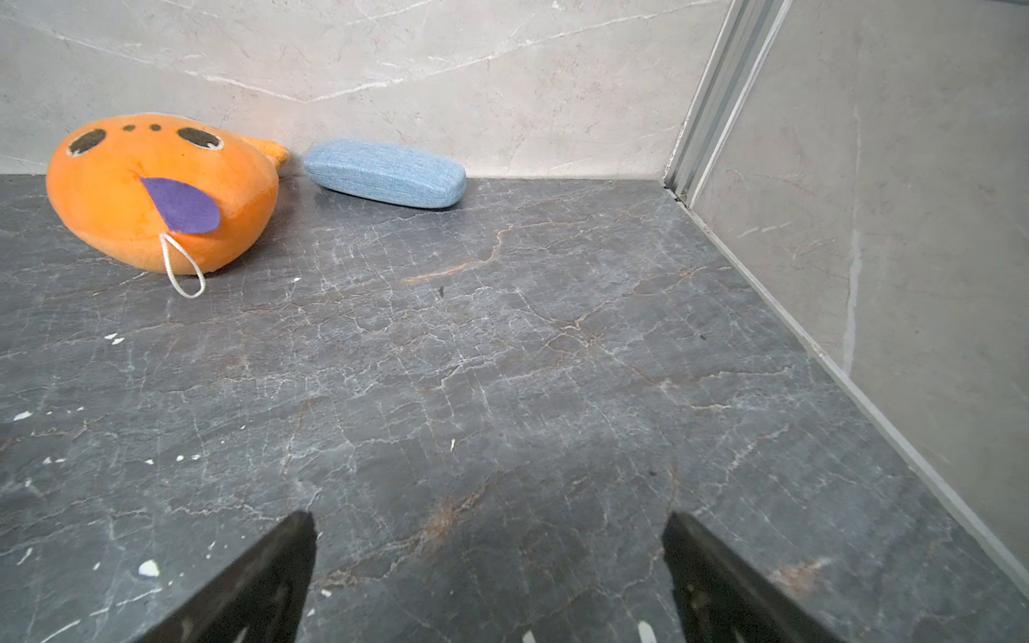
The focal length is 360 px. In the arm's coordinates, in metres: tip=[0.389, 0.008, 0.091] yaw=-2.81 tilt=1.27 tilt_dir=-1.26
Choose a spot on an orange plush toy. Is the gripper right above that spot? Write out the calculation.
Orange plush toy: at (161, 189)
Spot straight below the gripper: (483, 598)
Error right in the picture ≈ -0.186 m
Error up in the picture ≈ 0.156 m
Picture right, in the arm's axes = (cos(yaw), sin(yaw)) = (cos(-2.81), sin(-2.81)) = (-0.946, -0.326)
Picture up, in the arm's axes = (-sin(yaw), cos(yaw)) = (0.326, -0.946)
Move = error right × picture right + error up × picture up = -0.186 × (-0.946, -0.326) + 0.156 × (0.326, -0.946) = (0.227, -0.087) m
Target = tip + move = (0.389, 0.008) + (0.227, -0.087) = (0.616, -0.079) m
Length of the move = √(0.227² + (-0.087)²) = 0.243 m
Lined up (within 0.02 m)? 0.243 ≥ 0.02, so no
